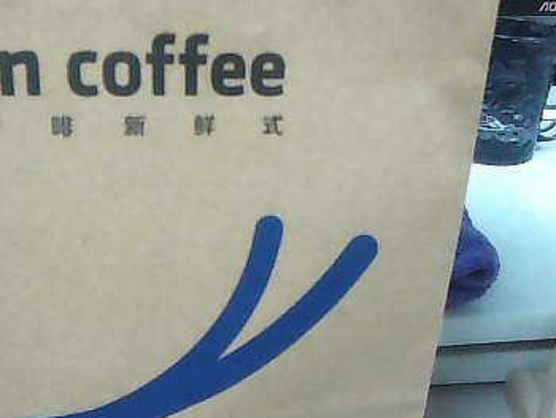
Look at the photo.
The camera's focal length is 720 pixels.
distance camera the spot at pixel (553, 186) 543mm
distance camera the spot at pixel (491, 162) 571mm
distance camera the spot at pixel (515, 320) 385mm
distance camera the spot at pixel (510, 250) 449mm
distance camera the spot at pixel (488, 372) 403mm
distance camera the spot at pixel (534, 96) 560mm
